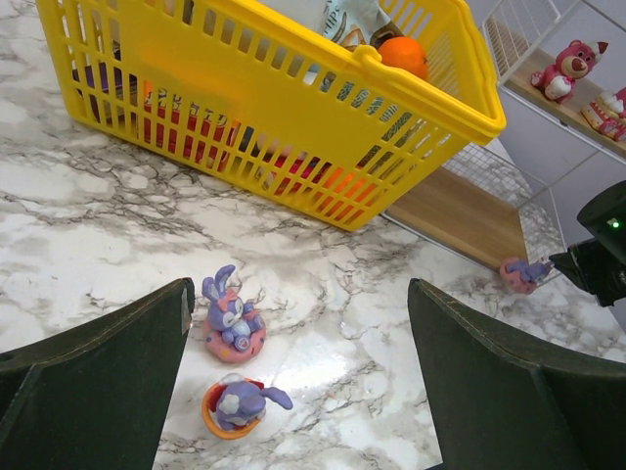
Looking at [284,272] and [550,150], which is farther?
[550,150]

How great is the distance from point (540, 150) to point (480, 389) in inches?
37.85

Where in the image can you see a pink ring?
(231,353)

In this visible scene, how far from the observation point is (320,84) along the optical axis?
0.344 meters

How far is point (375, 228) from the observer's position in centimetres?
56.6

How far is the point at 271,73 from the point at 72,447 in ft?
1.076

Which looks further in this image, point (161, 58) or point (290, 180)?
point (290, 180)

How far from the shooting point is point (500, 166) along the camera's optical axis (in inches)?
33.64

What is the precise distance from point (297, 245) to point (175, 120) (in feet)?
0.662

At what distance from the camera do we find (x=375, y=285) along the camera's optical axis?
0.506 metres

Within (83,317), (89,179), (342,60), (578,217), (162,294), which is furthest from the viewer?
(89,179)

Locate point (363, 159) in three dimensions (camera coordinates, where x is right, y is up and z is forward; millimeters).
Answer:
(53, 90, 427)

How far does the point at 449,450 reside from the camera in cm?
10.7

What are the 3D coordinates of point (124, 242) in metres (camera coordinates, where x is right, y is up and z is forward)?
(-0.197, -0.003, 0.393)

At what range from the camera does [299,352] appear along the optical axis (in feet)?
1.343

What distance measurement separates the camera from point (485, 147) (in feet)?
2.884

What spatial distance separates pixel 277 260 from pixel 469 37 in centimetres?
36.6

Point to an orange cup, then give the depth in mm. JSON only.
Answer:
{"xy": [209, 421], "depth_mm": 298}

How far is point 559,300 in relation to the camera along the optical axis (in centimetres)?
67.0
